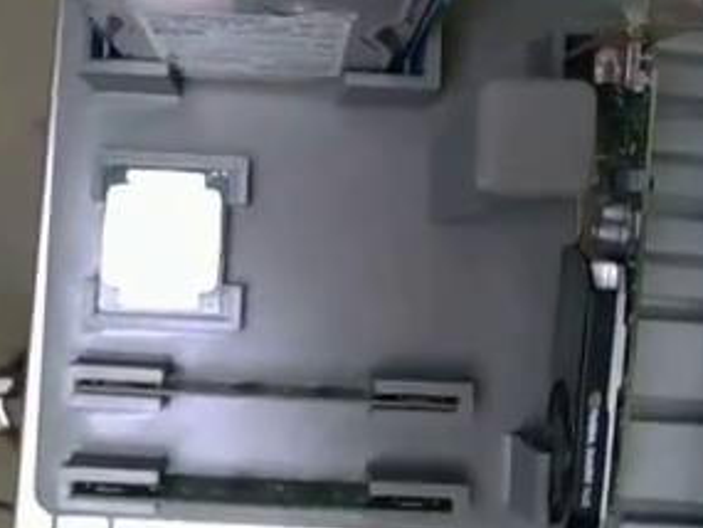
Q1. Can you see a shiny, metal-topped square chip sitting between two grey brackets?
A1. Yes, there is one.

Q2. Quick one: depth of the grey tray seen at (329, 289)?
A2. 0.368 m from the camera.

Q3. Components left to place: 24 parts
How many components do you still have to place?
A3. 24 parts

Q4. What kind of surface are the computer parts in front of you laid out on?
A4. A flat grey tray with holders

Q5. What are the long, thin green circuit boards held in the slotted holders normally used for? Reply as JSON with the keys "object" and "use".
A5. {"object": "memory module", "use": "holding data temporarily while a computer runs"}

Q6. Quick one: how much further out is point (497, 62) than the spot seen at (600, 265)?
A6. Just about 0.073 m.

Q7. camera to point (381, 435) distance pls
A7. That's 0.367 m.

